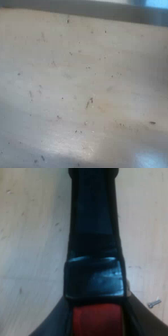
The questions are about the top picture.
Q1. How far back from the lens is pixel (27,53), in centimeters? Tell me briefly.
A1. Approximately 29.7 cm.

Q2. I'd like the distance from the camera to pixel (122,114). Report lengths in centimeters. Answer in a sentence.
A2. Pixel (122,114) sits about 27.5 cm away.

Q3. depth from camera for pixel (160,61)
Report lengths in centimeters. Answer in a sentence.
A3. It's roughly 26.9 cm from the lens.

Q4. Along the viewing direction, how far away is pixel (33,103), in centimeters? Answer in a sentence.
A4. It's about 29.4 cm away.

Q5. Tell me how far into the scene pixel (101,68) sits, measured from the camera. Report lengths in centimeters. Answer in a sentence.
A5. I'd say 28.0 cm.

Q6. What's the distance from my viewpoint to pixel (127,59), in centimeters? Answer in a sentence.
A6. The depth is 27.5 cm.

